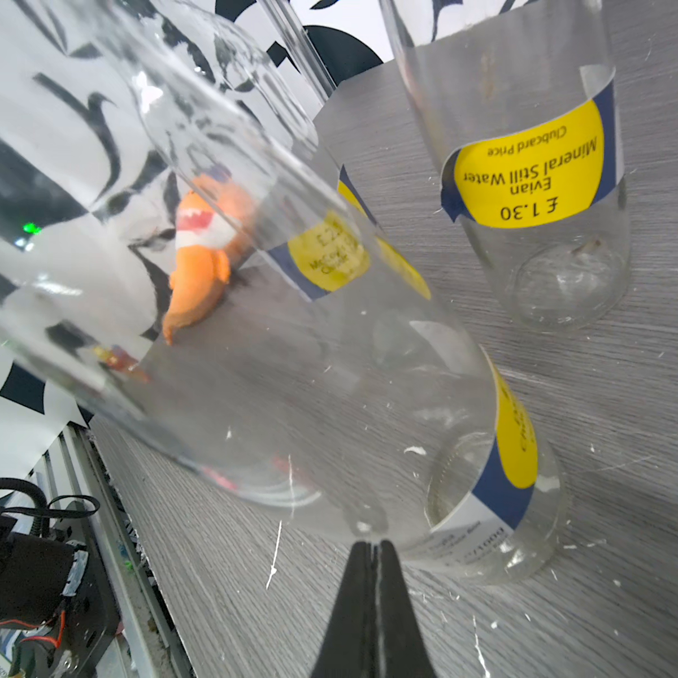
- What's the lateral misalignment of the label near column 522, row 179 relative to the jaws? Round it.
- Lining my fingers up with the label near column 522, row 179 takes a sideways move of 0.05 metres right.
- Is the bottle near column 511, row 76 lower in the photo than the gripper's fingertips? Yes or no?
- No.
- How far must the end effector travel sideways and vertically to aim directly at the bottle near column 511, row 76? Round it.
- For the TCP to aim directly at the bottle near column 511, row 76, the required in-plane correction is 0.04 metres right and 0.10 metres up.
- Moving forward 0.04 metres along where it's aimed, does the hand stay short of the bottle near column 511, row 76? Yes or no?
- yes
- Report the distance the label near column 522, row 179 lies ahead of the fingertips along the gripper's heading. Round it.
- The approach-axis offset between the TCP and the label near column 522, row 179 is 0.08 metres.
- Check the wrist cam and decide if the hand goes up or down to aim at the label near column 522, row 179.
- Per the wrist feed, pointing the jaws at the label near column 522, row 179 needs a move up.
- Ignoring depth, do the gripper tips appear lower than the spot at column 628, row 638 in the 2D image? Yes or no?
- No.
